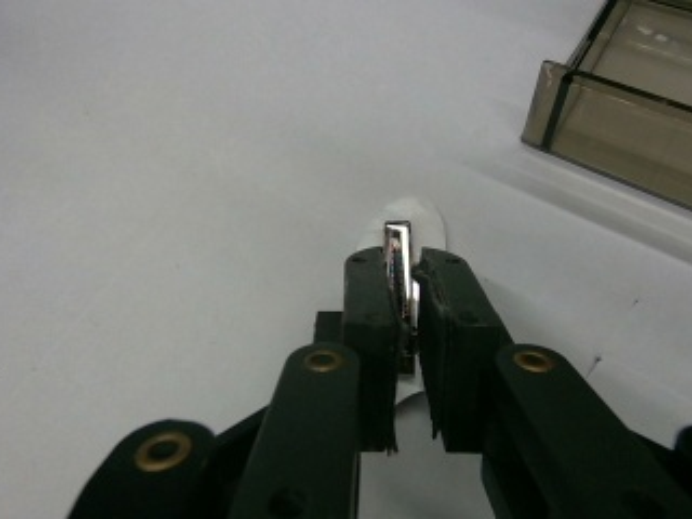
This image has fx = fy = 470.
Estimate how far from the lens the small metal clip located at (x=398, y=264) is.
It's about 9.9 cm away.

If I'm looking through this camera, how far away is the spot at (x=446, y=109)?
The spot at (x=446, y=109) sits about 14.3 cm away.

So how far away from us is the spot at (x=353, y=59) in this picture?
15.7 cm, roughly.

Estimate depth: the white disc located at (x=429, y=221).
Somewhere near 12.8 cm.

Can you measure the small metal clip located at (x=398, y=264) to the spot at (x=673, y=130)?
Approximately 6.7 cm.

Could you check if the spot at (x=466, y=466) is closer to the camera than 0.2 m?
Yep.

